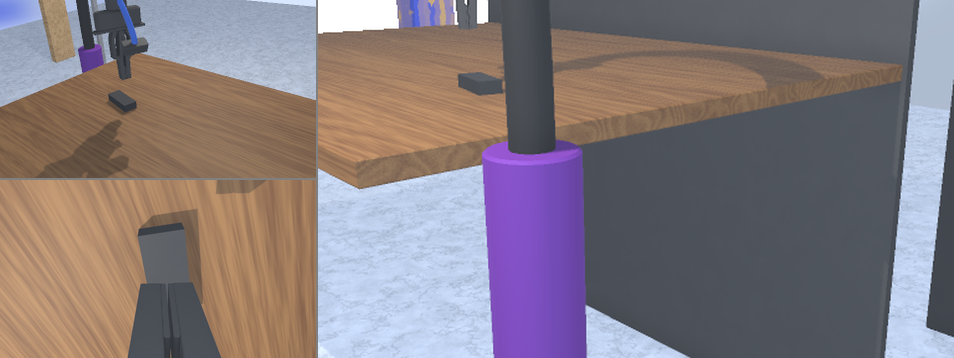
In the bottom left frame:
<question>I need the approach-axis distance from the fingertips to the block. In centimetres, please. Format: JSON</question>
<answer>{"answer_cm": 6.8}</answer>
